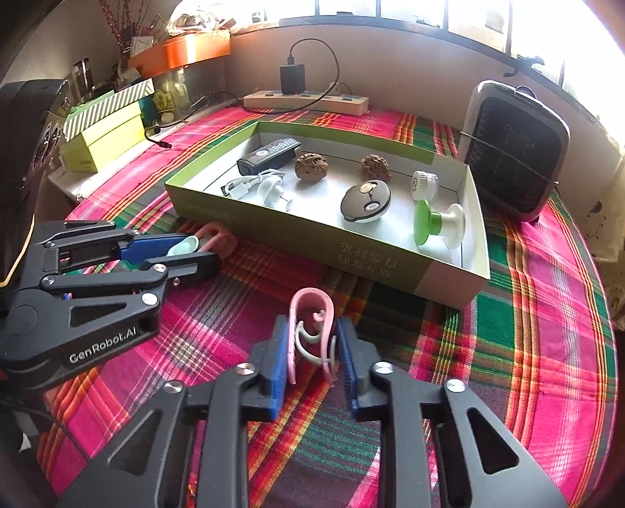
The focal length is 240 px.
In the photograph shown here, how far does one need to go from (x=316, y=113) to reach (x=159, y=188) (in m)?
0.291

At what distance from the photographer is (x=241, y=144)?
0.238 metres

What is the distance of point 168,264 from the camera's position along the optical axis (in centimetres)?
11.6

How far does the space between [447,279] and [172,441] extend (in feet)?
0.461

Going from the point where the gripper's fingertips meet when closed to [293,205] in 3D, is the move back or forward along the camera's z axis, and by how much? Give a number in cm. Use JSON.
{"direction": "forward", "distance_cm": 6.4}

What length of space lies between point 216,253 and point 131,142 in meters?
0.456

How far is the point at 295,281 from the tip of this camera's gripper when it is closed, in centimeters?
3.3

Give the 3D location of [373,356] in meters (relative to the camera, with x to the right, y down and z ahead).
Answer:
(0.024, 0.037, 0.086)

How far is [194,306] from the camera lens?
0.451 ft

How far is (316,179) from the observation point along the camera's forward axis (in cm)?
20.8

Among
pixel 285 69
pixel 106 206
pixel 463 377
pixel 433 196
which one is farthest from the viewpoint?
pixel 285 69

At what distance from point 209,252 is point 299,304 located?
0.222ft

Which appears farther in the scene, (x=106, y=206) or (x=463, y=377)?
(x=106, y=206)

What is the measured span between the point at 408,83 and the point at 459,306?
0.475 m

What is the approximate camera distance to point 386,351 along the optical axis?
0.392 ft

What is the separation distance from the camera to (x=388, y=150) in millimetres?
215

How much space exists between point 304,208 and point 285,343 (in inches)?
4.82

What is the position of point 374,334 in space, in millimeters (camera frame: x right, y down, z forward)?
(35, 40, 126)

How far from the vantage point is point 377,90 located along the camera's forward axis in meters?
0.406

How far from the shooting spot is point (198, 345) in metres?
0.122

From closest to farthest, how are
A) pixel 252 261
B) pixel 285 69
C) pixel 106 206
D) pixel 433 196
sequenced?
pixel 252 261 → pixel 433 196 → pixel 106 206 → pixel 285 69

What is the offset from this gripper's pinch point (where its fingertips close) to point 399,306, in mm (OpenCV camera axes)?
(53, -10, 7)

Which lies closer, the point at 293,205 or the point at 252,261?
the point at 252,261

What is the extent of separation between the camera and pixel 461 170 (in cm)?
19.1

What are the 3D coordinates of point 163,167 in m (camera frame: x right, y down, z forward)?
(-0.201, -0.128, 0.265)

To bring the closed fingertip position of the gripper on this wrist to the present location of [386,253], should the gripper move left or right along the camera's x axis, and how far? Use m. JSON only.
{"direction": "right", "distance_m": 0.039}

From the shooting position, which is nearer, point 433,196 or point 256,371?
point 256,371
